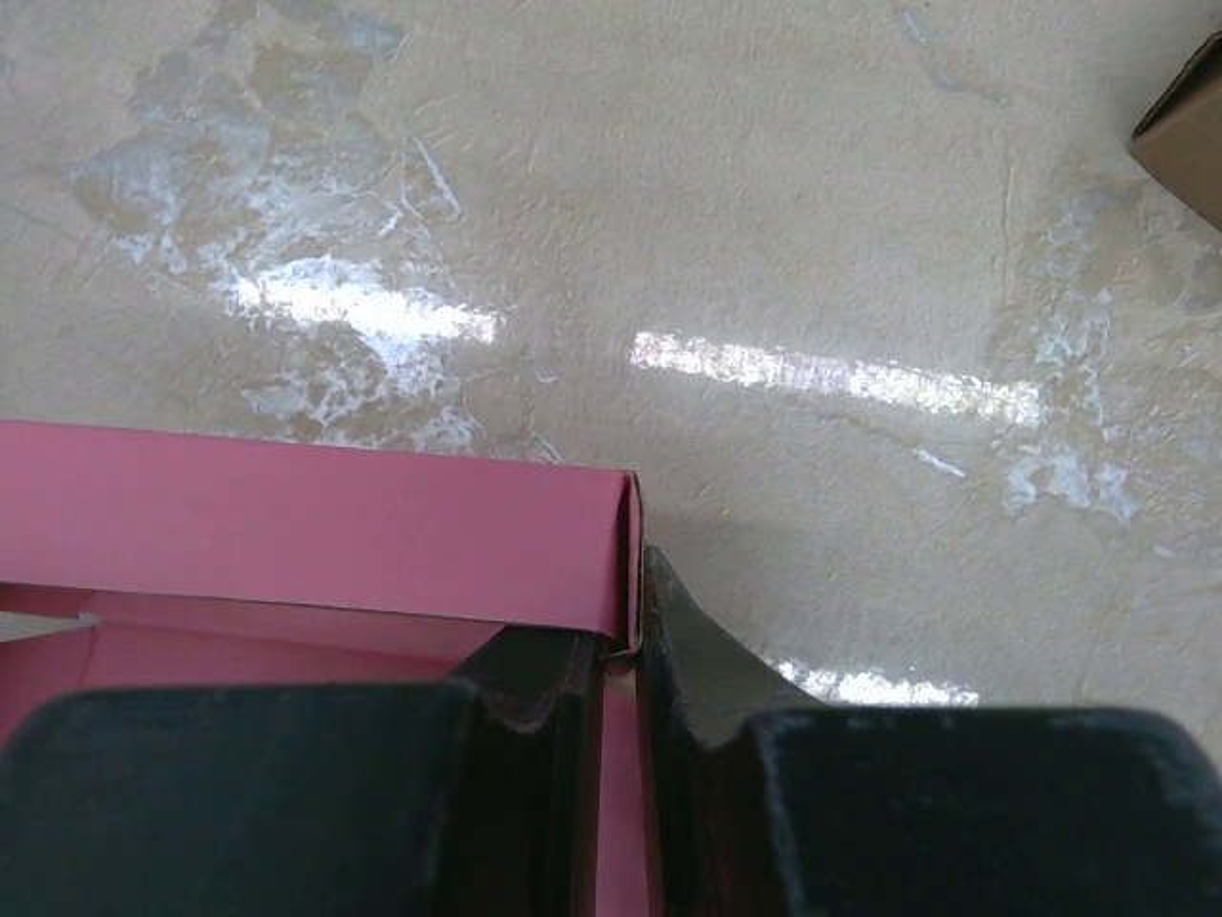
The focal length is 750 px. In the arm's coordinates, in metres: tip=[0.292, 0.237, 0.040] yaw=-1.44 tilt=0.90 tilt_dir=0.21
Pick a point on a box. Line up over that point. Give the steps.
Box: at (1177, 138)
Where the gripper would land: (632, 548)
Offset right in the picture ≈ 0.114 m
Offset up in the picture ≈ 0.086 m
Picture right, in the arm's axes = (cos(yaw), sin(yaw)) = (cos(-1.44), sin(-1.44)) = (0.130, -0.991)
Picture up, in the arm's axes = (-sin(yaw), cos(yaw)) = (0.991, 0.130)
Move = offset right · picture right + offset up · picture up = 0.114 · (0.130, -0.991) + 0.086 · (0.991, 0.130) = (0.100, -0.102) m
Target = tip + move = (0.292, 0.237) + (0.100, -0.102) = (0.392, 0.135) m
Length of the move = √(0.100² + (-0.102)²) = 0.143 m
Lined up before moving (within 0.02 m)? 0.143 ≥ 0.02, so no
